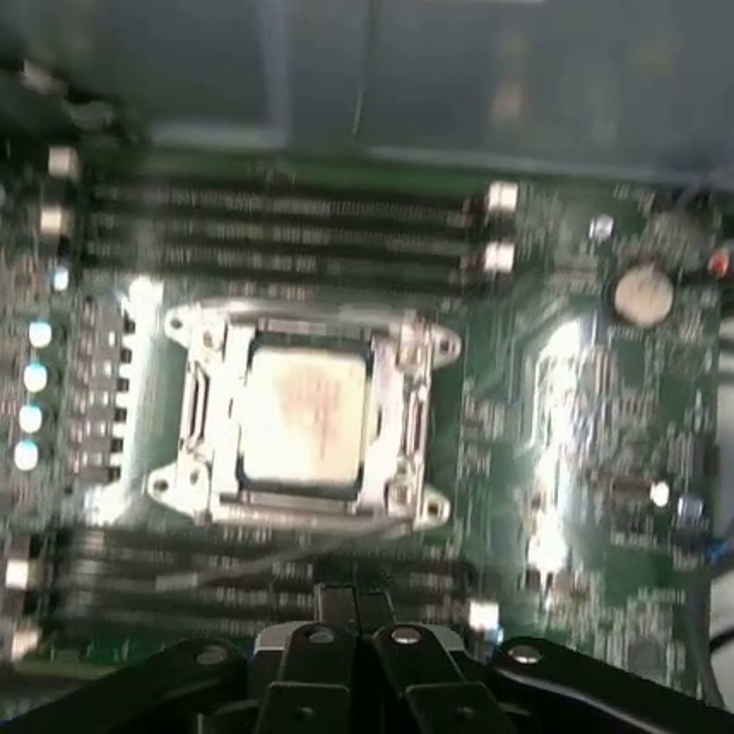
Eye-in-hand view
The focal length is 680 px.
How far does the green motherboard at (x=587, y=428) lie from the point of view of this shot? 9.4 inches
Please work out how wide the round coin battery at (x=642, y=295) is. 0.9 inches
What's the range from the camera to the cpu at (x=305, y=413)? 9.1 inches
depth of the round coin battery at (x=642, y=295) 9.3 inches
